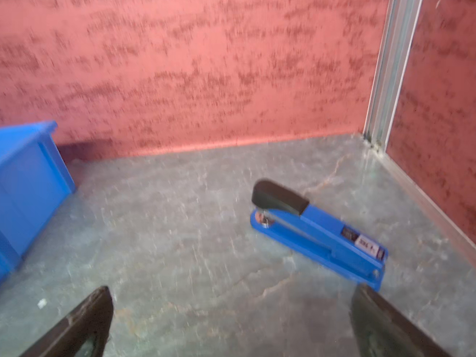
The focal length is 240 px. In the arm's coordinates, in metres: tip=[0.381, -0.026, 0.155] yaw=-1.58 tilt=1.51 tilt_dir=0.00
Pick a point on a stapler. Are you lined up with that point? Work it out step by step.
Stapler: pixel (286, 218)
Spot straight below the gripper: below the image
Offset right in the image ≈ 0.051 m
Offset up in the image ≈ 0.148 m
Image right, in the arm's axes = (cos(yaw), sin(yaw)) = (cos(-1.58), sin(-1.58)) = (-0.009, -1.000)
Image up, in the arm's axes = (-sin(yaw), cos(yaw)) = (1.000, -0.009)
Move = offset right × image right + offset up × image up = 0.051 × (-0.009, -1.000) + 0.148 × (1.000, -0.009) = (0.148, -0.052) m
Goal = tip + move = (0.381, -0.026) + (0.148, -0.052) = (0.529, -0.078) m
Length of the move = √(0.148² + (-0.052)²) = 0.157 m
Lined up (within 0.02 m)? 0.157 ≥ 0.02, so no
